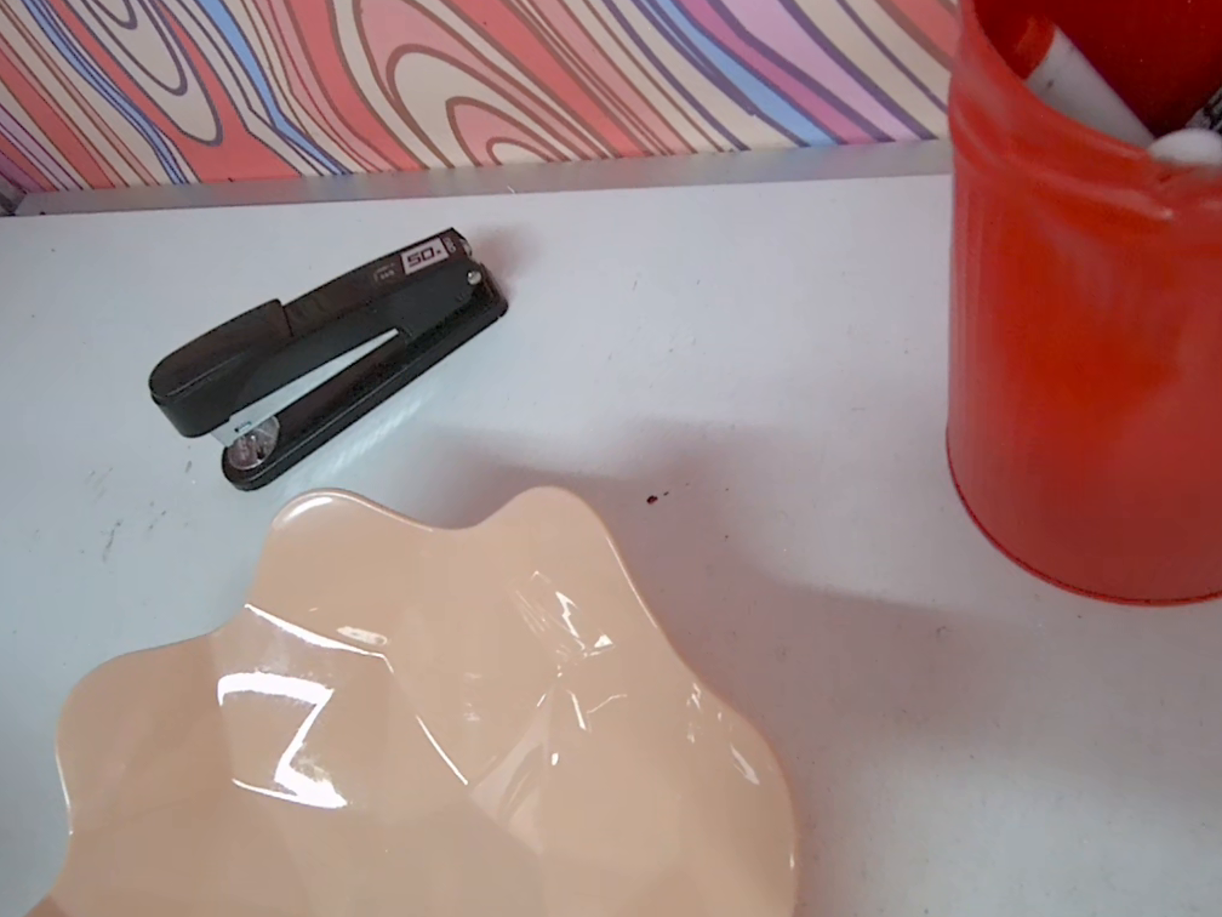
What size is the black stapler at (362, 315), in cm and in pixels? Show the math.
Physical size ~ 14.2 cm
Endpoints: (191, 437), (466, 242)
Size in pixels = sqrt((466 - 191)**2 + (437 - 242)**2) = 337 px
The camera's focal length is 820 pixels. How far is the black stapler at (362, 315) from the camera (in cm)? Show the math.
Distance = focal length * physical size / size in pixels = 820 * 14.2 / 337 = 34.6 cm
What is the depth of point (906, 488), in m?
0.273
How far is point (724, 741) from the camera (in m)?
0.202
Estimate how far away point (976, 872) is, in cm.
22.1
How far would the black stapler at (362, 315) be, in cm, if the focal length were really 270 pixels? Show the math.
Distance = focal length * physical size / size in pixels = 270 * 14.2 / 337 = 11.4 cm
